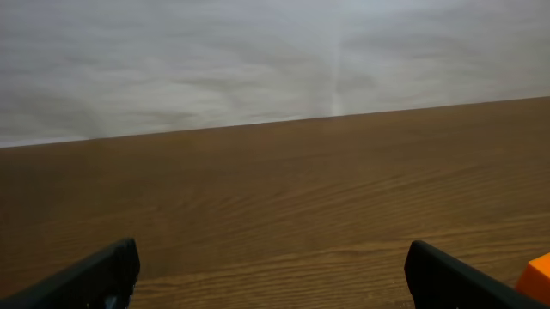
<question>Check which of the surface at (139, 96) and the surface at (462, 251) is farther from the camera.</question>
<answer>The surface at (139, 96).</answer>
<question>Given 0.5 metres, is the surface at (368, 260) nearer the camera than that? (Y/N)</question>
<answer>Y.</answer>
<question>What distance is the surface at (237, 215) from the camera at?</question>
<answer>~0.378 metres.</answer>
